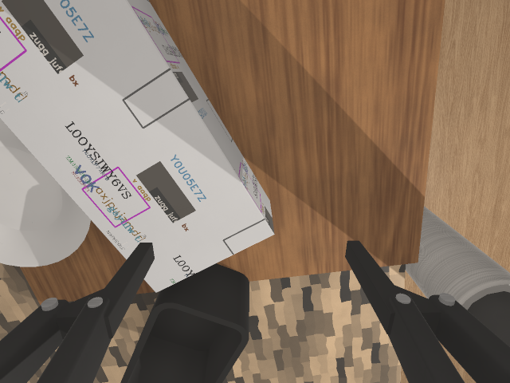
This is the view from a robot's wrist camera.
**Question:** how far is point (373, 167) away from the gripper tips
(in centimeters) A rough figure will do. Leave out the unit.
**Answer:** 18

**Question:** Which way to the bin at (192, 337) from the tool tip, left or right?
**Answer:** left

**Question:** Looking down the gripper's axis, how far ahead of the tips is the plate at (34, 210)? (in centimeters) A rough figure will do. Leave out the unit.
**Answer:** 14

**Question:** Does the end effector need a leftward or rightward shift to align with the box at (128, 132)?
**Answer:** left

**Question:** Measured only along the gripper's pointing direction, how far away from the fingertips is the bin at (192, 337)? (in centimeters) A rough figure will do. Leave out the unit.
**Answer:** 14

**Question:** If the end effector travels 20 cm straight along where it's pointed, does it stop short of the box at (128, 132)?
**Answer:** No.

